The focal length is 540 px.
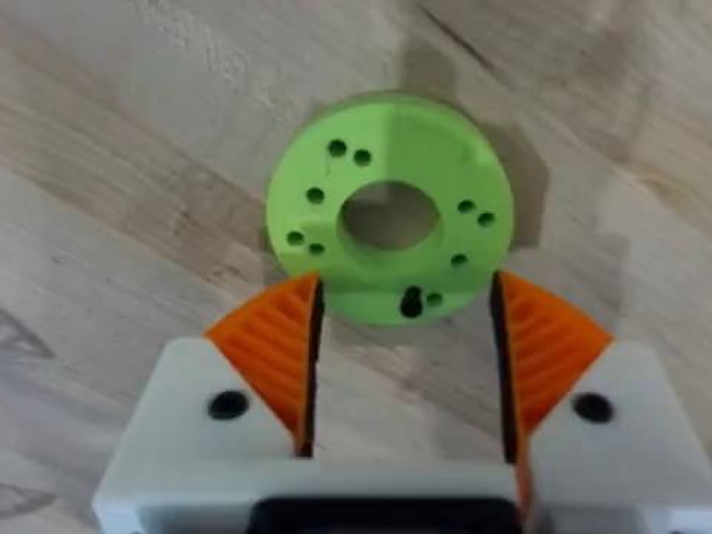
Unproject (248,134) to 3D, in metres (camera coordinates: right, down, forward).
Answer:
(-0.039, -0.048, 0.199)

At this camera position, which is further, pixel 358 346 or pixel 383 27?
pixel 358 346

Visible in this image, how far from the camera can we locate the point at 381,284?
20.8 cm

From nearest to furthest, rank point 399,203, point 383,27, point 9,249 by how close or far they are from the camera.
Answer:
point 383,27, point 399,203, point 9,249

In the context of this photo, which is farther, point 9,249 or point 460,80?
point 9,249

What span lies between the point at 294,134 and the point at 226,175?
0.032 metres

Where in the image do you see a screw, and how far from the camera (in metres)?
(411,303), 0.208 metres

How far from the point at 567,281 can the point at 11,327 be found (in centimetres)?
24.5

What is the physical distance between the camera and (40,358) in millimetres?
264

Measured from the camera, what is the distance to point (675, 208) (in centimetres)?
19.9

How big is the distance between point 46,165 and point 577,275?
0.693ft

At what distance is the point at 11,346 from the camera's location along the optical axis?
0.261 metres

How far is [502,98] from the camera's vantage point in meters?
0.184

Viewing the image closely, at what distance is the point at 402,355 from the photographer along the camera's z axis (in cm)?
24.6

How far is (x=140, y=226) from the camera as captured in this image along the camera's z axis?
8.77 inches

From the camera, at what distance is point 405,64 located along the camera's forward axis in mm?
181

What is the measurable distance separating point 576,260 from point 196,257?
155mm

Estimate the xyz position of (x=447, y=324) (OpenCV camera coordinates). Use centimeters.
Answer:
(4.0, 2.5, 23.5)

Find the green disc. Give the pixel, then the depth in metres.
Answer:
[306, 193], 0.189 metres
